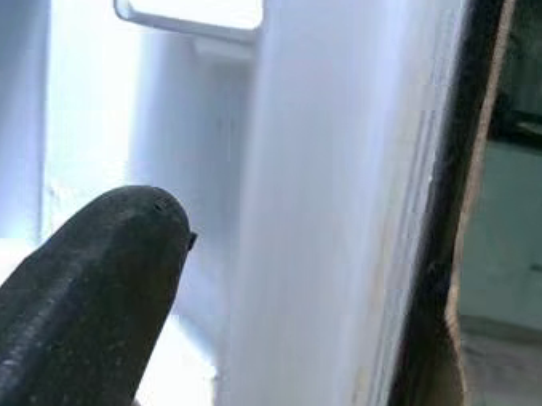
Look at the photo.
Operator: What's the z-distance of the spot at (128, 368) from the camera?
Robot: 7.7 centimeters.
Operator: Give me the depth of the spot at (131, 338).
Robot: 7.8 centimeters.
Operator: Which is at less depth: the spot at (18, 290) or the spot at (31, 42)?
Robot: The spot at (18, 290).
Operator: Find the distance between the spot at (128, 368) and the spot at (82, 274).
Robot: 1.2 centimeters.
Operator: What's the depth of the spot at (74, 262) in this frame?
Robot: 7.6 centimeters.
Operator: Camera-to-spot at (82, 274) range?
Robot: 7.5 centimeters.
Operator: Camera distance of the spot at (13, 381)?
Robot: 6.1 centimeters.
